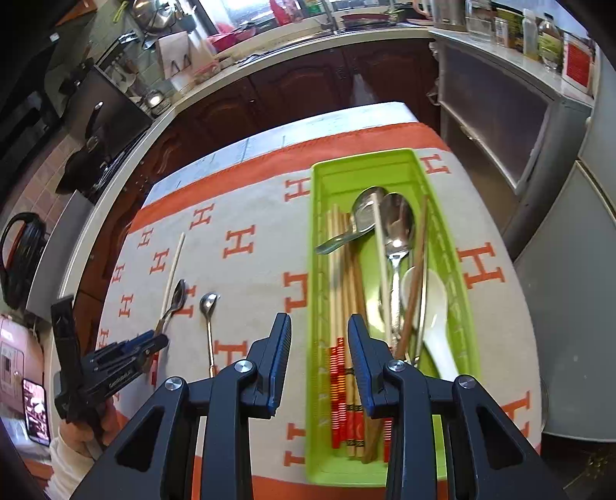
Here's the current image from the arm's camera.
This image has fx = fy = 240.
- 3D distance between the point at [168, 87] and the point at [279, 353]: 131.7cm.
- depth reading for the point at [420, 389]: 6.4cm.
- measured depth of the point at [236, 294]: 25.5cm.
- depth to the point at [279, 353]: 8.9cm.
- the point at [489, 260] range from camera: 18.9cm.
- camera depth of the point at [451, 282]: 17.1cm.
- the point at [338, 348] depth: 18.8cm.
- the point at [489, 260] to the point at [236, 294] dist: 27.0cm.
